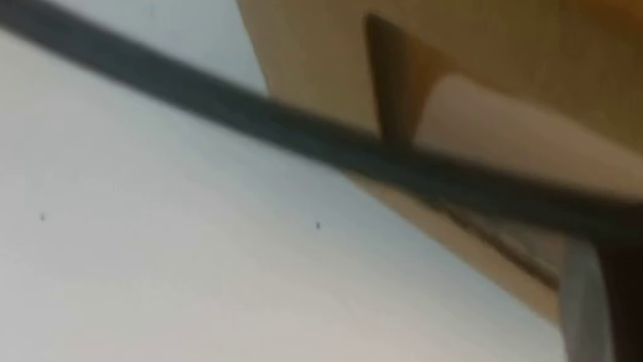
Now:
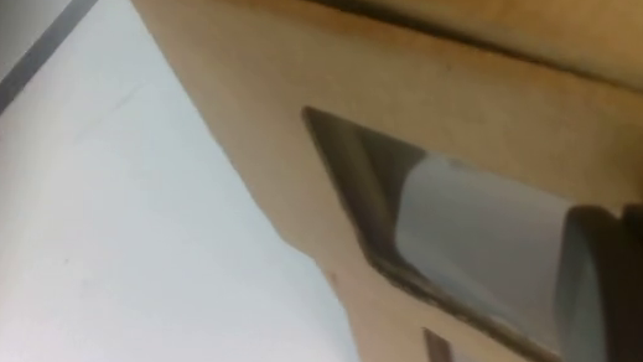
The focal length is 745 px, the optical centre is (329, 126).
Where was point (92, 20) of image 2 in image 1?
out of view
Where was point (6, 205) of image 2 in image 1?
out of view
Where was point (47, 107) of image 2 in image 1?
out of view
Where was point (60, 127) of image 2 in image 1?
out of view
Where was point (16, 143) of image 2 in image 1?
out of view
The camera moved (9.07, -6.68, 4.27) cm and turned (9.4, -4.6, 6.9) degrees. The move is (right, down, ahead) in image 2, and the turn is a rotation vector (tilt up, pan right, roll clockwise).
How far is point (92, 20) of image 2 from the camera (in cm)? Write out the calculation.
Match in image 1: out of view, so can't triangulate
Depth by eye ≈ 70.1 cm
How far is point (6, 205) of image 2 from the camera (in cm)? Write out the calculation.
Match in image 1: out of view, so can't triangulate
Depth by eye ≈ 56.6 cm
